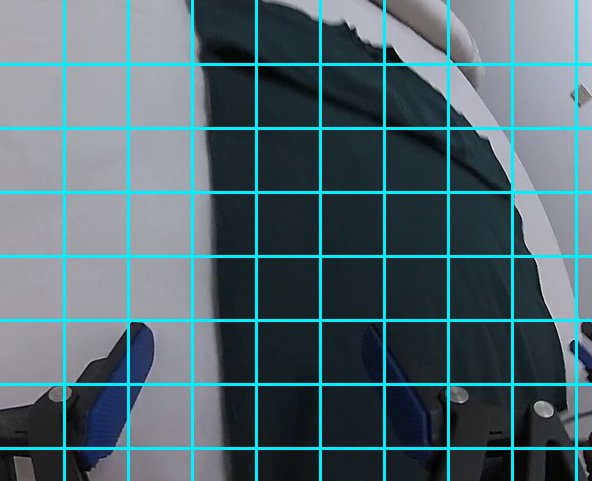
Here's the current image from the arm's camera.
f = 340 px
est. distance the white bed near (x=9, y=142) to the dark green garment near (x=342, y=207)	7.6 inches
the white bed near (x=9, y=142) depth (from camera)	4.6 inches
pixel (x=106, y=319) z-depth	4.6 inches
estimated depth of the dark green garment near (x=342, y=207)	8.2 inches
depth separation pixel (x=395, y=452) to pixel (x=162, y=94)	1.6 inches
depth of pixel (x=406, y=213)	9.8 inches
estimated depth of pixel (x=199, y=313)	5.5 inches
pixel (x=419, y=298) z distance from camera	8.3 inches
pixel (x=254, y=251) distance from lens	6.2 inches
